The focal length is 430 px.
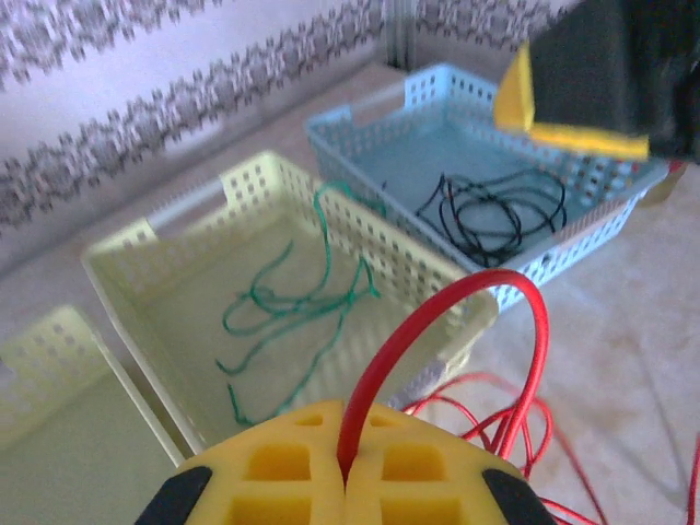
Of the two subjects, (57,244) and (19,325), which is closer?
(19,325)

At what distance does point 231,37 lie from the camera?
56.0 cm

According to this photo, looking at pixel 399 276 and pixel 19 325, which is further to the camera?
pixel 19 325

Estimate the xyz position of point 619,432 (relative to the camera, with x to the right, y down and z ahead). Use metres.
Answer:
(0.196, 0.118, 0.302)

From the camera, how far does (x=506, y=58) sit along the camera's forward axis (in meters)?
0.644

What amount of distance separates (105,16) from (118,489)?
46.3 centimetres

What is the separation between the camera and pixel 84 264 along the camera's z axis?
0.366 meters

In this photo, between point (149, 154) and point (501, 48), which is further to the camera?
point (501, 48)

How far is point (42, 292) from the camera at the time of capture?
46.5cm

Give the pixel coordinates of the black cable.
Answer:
(499, 214)

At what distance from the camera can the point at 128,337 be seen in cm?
30.6

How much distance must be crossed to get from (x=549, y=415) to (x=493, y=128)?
33.3cm

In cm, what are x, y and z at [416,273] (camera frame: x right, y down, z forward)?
(6.0, 0.6, 35.2)

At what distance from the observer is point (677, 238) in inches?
16.11

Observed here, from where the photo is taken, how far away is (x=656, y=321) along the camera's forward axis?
1.164 feet

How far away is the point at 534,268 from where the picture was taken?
34.5 centimetres

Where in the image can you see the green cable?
[296, 300]

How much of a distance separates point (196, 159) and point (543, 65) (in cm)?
52.5

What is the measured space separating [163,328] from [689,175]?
575 millimetres
